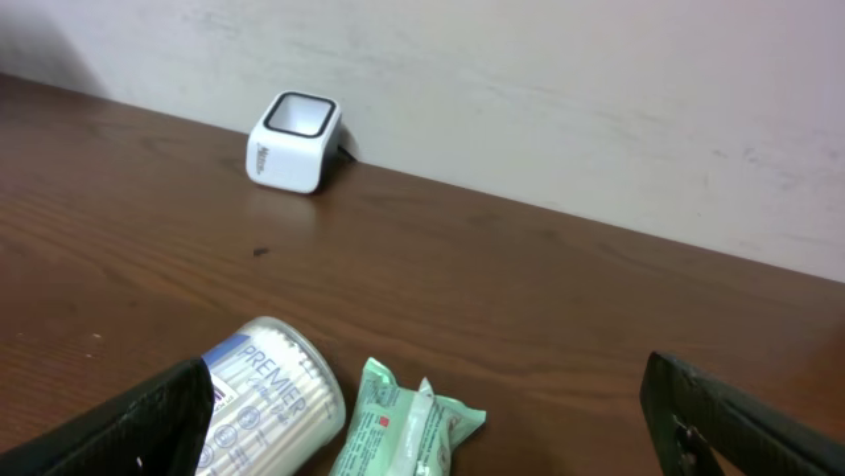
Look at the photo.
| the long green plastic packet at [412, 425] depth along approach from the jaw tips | 10.1 cm |
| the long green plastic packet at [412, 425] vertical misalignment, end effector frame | Down by 12.3 cm |
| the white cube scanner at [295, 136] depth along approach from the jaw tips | 41.8 cm |
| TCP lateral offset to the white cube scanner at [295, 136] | Left by 14.4 cm |
